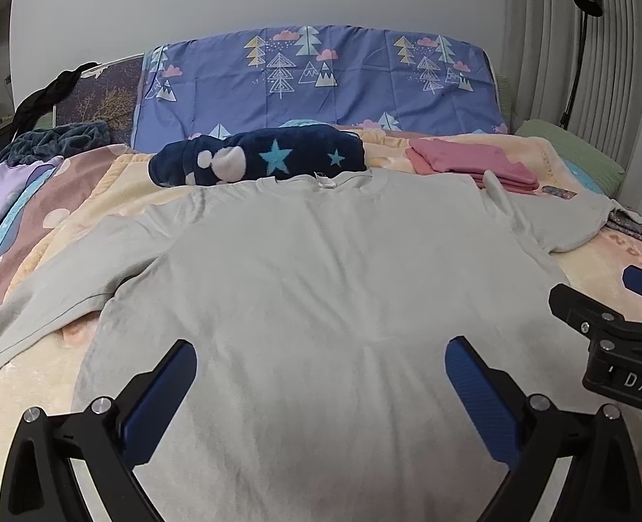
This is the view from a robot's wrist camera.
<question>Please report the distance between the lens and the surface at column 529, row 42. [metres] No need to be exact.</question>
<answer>Approx. 0.94 metres</answer>
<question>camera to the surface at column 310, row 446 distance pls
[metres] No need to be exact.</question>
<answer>Approx. 0.15 metres</answer>
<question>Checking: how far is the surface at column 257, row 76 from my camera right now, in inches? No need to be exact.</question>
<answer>Approx. 37 inches</answer>
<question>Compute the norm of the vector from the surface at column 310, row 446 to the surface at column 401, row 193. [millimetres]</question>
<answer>Approx. 332 millimetres</answer>
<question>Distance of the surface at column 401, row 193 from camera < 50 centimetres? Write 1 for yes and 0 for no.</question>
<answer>1</answer>
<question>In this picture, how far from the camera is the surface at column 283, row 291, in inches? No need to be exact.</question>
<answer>Approx. 10 inches</answer>
